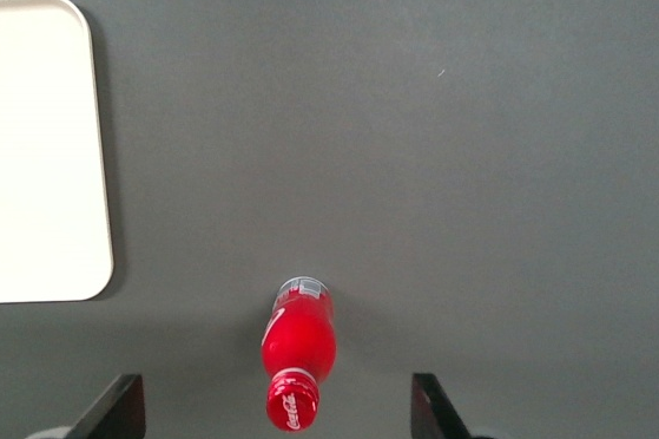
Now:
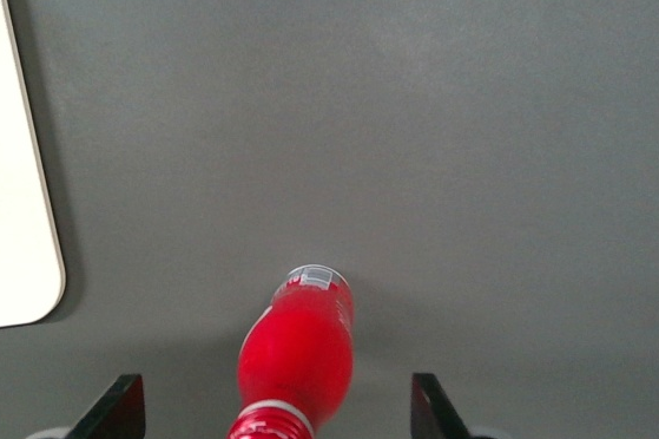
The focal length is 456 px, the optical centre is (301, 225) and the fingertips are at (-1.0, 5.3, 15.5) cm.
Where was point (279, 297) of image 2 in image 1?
[287, 302]
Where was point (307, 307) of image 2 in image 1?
[308, 312]
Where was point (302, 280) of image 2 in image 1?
[300, 289]
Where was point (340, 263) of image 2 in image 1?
[325, 277]
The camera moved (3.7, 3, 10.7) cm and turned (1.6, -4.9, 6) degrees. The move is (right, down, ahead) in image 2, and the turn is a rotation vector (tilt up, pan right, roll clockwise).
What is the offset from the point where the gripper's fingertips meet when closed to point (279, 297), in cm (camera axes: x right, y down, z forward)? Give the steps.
Same point in image 1: (287, 302)
Lens distortion: small
Corrected for the turn = (287, 302) rotated by (-1.6, 4.9, -6) degrees = (335, 314)
Disparity in x = 335 − 279 = 56 px
Pixels from centre = 335 − 301 = 34 px
Depth = (focal length × move right − pixels from centre × move ahead) / disparity = (456 × 3.7 − 34 × 10.7) / 56 = (1687.2 − 363.8) / 56 = 1323.4 / 56 = 23.6 cm
Right of the camera = (x − centre x) × depth / focal length = (279 − 301) × 23.6 / 456 = -1.1 cm
Down from the camera = (y − centre y) × depth / focal length = (297 − 225) × 23.6 / 456 = 3.7 cm
Offset = (right, down, depth) − fingertips = (-1.1, 3.7, 23.6) − (-1.0, 5.3, 15.5) = (-0.1, -1.6, 8.1) cm
Is that point where the fingertips would close? no
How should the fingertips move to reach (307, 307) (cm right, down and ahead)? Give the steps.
Same point in image 1: (308, 312)
Lens distortion: small
Corrected for the turn = (308, 312) rotated by (-1.6, 4.9, -6) degrees = (357, 323)
Disparity in x = 357 − 307 = 50 px
Pixels from centre = 357 − 301 = 56 px
Depth = (focal length × move right − pixels from centre × move ahead) / disparity = (456 × 3.7 − 56 × 10.7) / 50 = (1687.2 − 599.2) / 50 = 1088 / 50 = 21.8 cm
Right of the camera = (x − centre x) × depth / focal length = (307 − 301) × 21.8 / 456 = 0.3 cm
Down from the camera = (y − centre y) × depth / focal length = (307 − 225) × 21.8 / 456 = 3.9 cm
Offset = (right, down, depth) − fingertips = (0.3, 3.9, 21.8) − (-1.0, 5.3, 15.5) = (1.3, -1.4, 6.3) cm
Is that point where the fingertips would close? no
